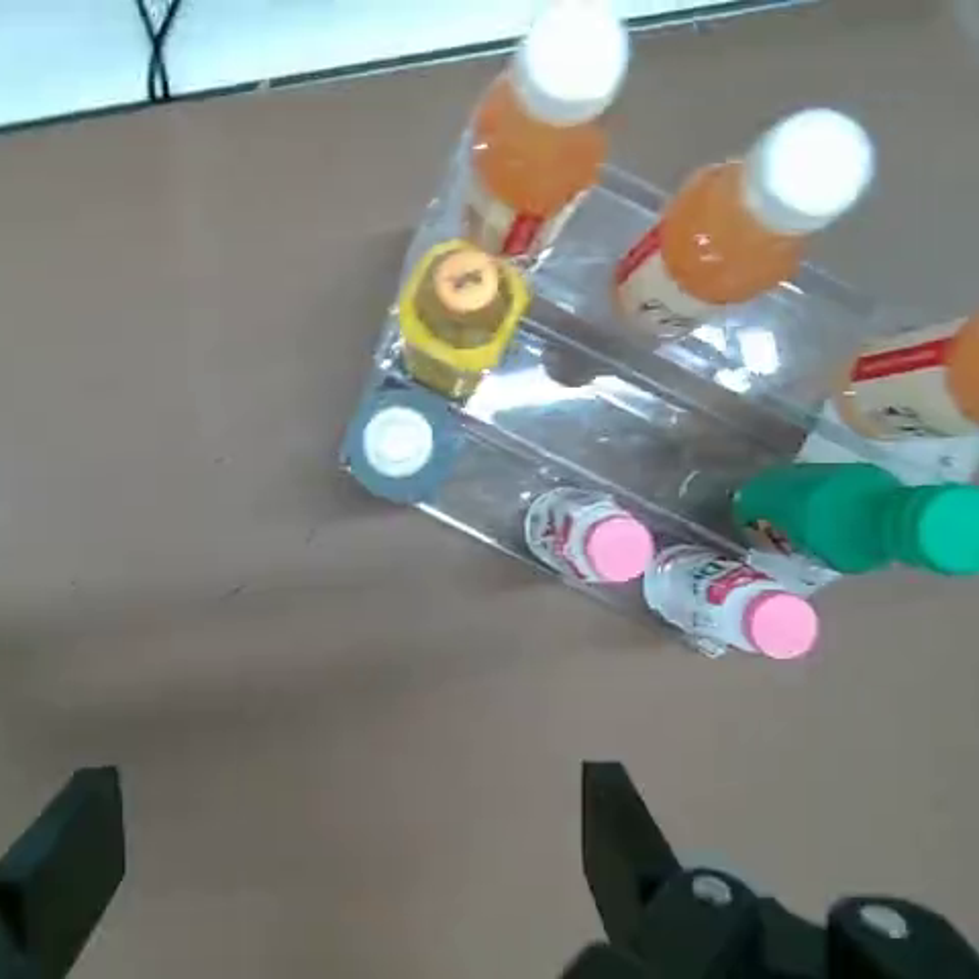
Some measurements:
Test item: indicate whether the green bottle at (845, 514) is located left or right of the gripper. right
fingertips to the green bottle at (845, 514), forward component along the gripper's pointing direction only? 11.1 inches
